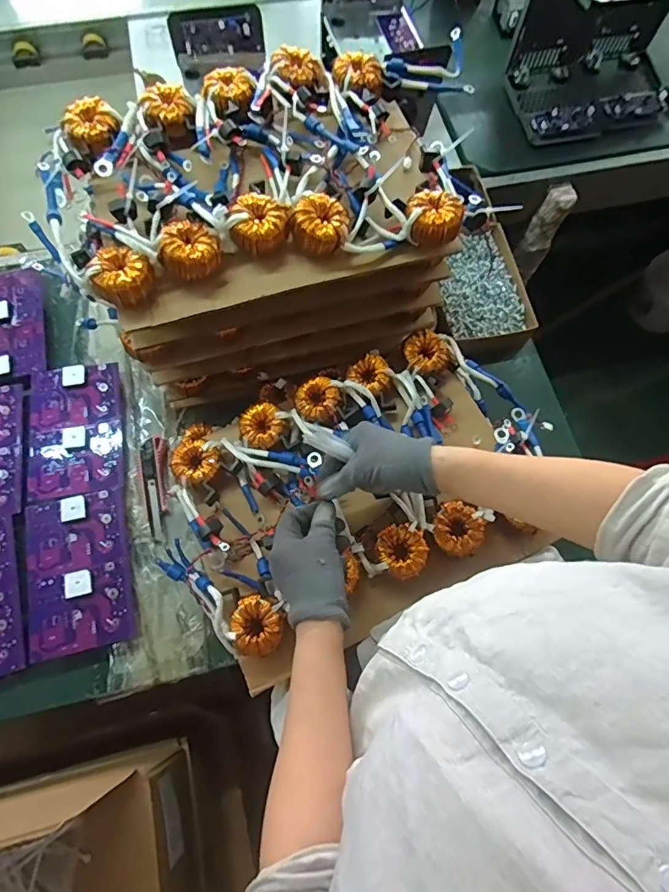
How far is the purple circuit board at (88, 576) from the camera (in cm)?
62.2
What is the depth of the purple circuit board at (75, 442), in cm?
68.1
